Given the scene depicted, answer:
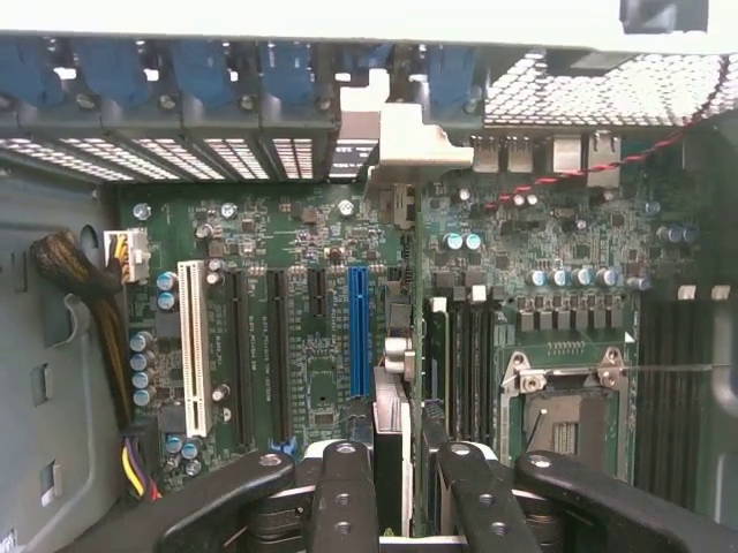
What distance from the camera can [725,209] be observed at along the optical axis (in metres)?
0.251

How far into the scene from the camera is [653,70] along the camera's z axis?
0.143 meters

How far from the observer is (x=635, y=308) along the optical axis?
0.255 meters

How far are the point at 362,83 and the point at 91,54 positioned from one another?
6.5 centimetres

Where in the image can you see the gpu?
(392,380)

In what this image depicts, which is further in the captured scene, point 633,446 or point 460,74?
point 633,446

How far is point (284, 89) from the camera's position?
0.112 m

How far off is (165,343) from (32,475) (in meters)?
0.079

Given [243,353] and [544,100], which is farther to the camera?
[243,353]

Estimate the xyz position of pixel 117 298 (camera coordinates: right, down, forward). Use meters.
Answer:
(-0.119, 0.008, 0.214)

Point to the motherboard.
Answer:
(299, 229)

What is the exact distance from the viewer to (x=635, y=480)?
26.1 centimetres

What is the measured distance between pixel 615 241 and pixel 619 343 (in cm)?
5.8

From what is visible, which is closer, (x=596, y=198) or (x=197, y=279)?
(x=197, y=279)

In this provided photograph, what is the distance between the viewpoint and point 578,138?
21.5 cm

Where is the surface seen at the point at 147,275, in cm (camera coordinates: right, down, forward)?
(-10.8, -0.3, 22.1)

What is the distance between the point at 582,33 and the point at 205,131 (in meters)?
0.095

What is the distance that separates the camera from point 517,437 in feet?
0.827

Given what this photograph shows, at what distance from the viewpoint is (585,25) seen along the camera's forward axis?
8.6 centimetres
